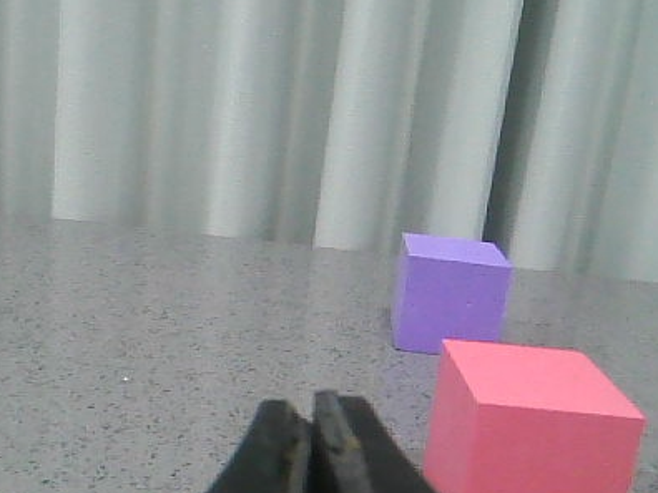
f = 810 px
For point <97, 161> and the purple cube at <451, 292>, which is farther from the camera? Point <97, 161>, it's more distant.
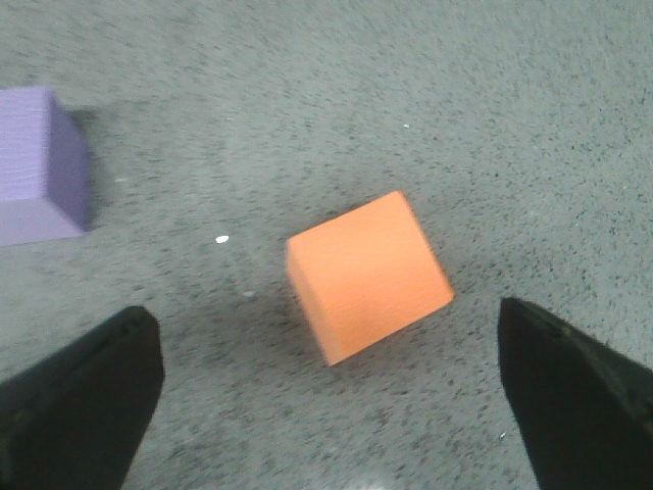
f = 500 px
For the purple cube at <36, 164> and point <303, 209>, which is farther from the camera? Point <303, 209>, it's more distant.
